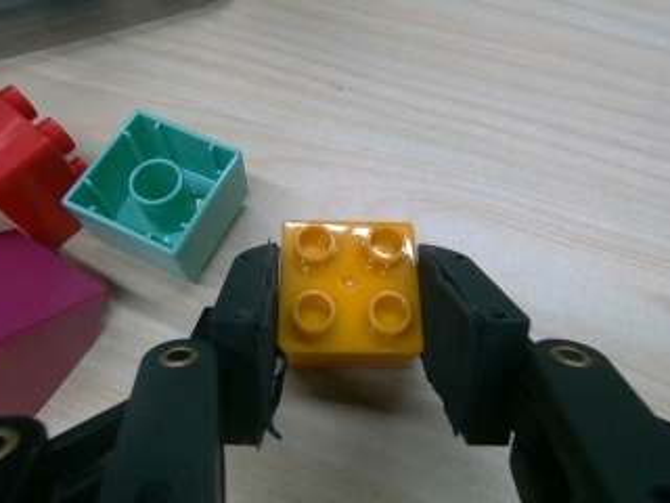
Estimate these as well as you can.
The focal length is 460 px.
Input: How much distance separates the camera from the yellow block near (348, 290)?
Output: The estimated depth of the yellow block near (348, 290) from the camera is 9.5 centimeters.
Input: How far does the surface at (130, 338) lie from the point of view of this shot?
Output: Along the camera's viewing axis, the surface at (130, 338) is 11.3 centimeters out.
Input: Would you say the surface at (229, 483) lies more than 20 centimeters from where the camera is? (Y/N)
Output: N
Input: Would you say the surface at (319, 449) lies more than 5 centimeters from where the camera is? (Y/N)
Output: Y
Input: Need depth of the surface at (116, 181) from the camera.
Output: Looking through the camera, the surface at (116, 181) is about 11.6 centimeters away.
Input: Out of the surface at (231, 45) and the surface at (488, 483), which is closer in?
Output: Out of the surface at (231, 45) and the surface at (488, 483), closest to the camera is the surface at (488, 483).
